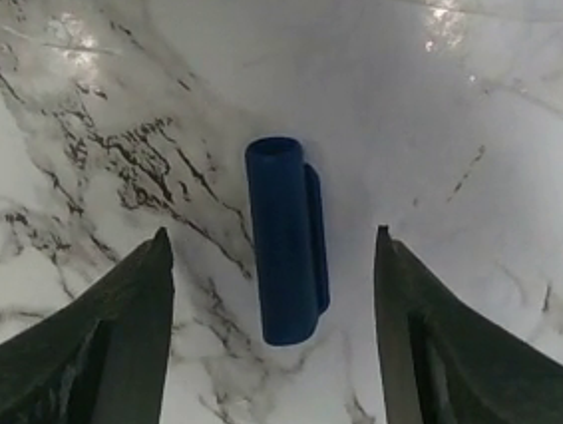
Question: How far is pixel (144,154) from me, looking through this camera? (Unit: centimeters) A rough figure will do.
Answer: Approximately 15 cm.

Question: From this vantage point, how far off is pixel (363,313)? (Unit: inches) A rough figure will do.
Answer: Approximately 7 in.

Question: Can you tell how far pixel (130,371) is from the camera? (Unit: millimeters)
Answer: Approximately 111 mm.

